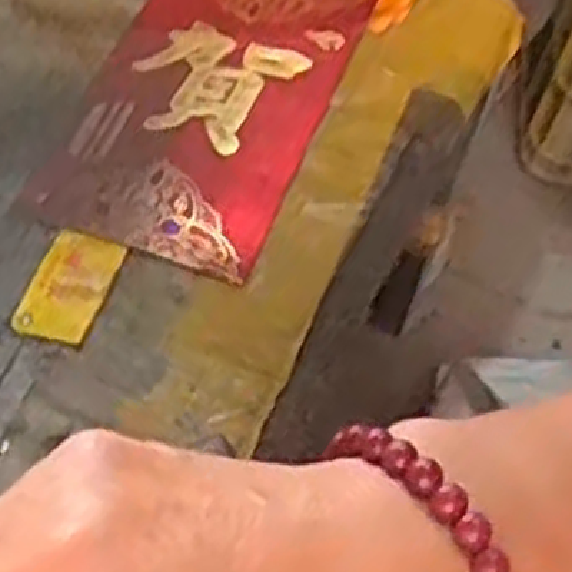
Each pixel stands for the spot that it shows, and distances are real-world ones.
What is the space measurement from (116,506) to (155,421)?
0.379 ft

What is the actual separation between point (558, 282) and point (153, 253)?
988 mm

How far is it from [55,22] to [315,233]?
0.499 ft

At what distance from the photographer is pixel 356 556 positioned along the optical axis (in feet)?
0.74

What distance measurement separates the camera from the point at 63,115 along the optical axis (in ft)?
1.36

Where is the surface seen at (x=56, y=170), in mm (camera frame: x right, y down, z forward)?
(-83, -42, 397)

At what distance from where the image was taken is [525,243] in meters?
1.28

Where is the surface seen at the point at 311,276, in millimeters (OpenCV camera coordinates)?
(8, -3, 376)

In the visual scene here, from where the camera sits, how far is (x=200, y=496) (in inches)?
8.99

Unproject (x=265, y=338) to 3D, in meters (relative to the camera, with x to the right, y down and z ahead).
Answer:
(-0.007, 0.017, 0.353)

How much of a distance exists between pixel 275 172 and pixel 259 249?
1.42 inches

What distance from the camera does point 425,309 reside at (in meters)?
1.05

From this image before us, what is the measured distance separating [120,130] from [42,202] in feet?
0.14

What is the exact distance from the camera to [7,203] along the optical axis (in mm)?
385

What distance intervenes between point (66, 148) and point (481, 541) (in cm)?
23.4

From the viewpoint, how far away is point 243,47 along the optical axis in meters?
0.44

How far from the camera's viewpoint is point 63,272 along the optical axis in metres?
0.37

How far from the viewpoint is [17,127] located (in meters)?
0.41
